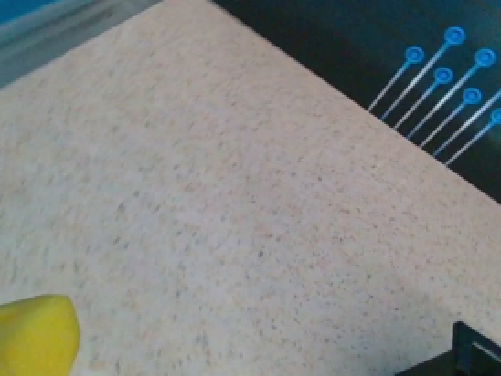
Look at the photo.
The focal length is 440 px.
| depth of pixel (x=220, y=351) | 28 cm. |
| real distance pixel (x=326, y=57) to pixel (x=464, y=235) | 24 cm. |
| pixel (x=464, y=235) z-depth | 44 cm. |
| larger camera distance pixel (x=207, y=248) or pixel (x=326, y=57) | Pixel (x=326, y=57). |
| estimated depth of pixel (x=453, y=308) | 38 cm. |
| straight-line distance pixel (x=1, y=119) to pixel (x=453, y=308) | 38 cm. |
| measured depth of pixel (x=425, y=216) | 43 cm. |
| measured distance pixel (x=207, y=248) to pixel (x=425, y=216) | 23 cm. |
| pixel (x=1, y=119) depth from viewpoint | 31 cm. |
